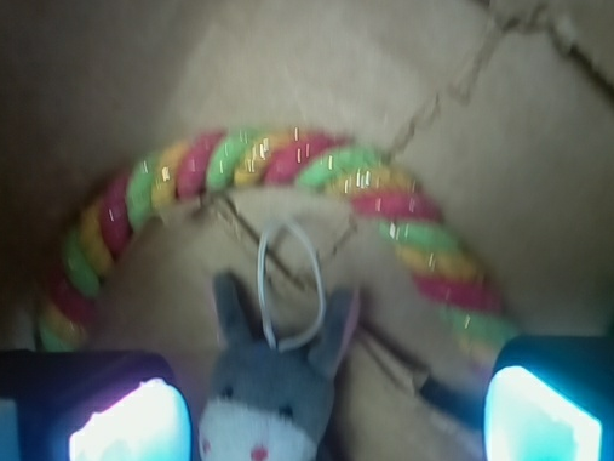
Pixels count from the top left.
[request] Is point column 431, row 233 farther from the camera than point column 195, row 69, or is it the other way around?
[reply] point column 195, row 69
[request] i need the depth for the gray animal at pixel column 267, row 420
[reply] 10.3 cm
[request] Find the distance between point column 290, row 180 and the camera.
[reply] 12.0 cm
[request] Point column 452, row 284 or point column 274, row 271: which one is farther away from the camera?
[reply] point column 274, row 271
[request] What's the spatial distance between point column 274, row 271 and the gray animal at pixel column 267, row 420?
[reply] 4.6 cm
